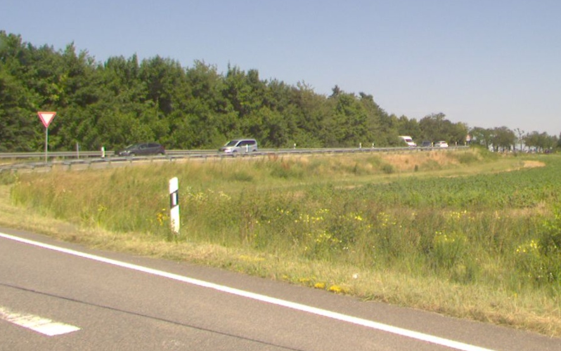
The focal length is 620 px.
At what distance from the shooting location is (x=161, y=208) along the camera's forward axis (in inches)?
569

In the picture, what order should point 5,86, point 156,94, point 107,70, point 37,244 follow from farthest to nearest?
point 156,94
point 107,70
point 5,86
point 37,244

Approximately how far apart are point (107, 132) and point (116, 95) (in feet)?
16.1

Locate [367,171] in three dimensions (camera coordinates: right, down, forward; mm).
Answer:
(8723, -331, 61637)

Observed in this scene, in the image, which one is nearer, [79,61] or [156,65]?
[79,61]

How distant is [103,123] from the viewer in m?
58.6

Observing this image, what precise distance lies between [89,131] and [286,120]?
28.8 metres

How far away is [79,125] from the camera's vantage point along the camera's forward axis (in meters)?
57.8

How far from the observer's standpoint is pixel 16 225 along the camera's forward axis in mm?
12982

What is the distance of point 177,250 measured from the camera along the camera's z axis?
9.36 metres

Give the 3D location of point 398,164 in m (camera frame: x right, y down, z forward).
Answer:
(13.45, -1.15, 69.80)

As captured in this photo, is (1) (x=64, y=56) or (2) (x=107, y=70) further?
(2) (x=107, y=70)

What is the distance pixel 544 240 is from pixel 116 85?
5840 centimetres

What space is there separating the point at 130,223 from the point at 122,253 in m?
4.21

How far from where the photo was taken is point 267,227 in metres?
12.3

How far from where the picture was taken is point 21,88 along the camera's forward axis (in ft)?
181

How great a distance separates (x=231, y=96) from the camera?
73746 millimetres

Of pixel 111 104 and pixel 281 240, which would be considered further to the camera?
pixel 111 104

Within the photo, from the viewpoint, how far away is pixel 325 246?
985cm

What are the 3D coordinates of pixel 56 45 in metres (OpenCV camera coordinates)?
(-20.01, -11.44, 59.93)

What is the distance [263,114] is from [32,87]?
24.3m

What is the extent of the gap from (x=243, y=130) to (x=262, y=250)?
62229mm

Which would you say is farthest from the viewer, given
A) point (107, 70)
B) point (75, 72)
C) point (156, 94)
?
point (156, 94)
